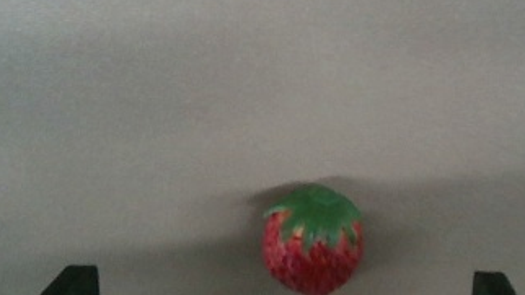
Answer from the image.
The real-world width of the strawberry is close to 3.2 cm.
